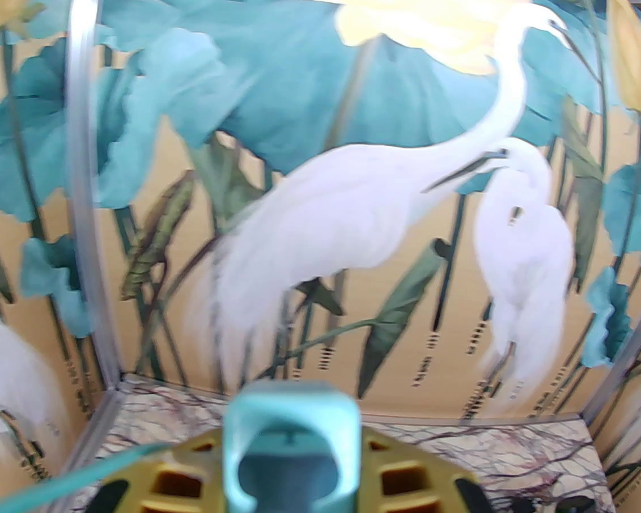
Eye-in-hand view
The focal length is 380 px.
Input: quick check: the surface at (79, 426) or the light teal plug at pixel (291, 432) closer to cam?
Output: The light teal plug at pixel (291, 432) is the nearer one.
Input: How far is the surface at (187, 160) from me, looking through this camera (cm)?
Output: Around 51.9cm.
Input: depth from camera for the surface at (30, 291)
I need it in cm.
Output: It's 43.5cm away.
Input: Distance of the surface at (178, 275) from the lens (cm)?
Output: 60.6cm, roughly.
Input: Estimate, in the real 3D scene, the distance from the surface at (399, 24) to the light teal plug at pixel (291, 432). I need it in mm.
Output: Around 514mm, point to point.
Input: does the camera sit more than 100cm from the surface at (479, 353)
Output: No.
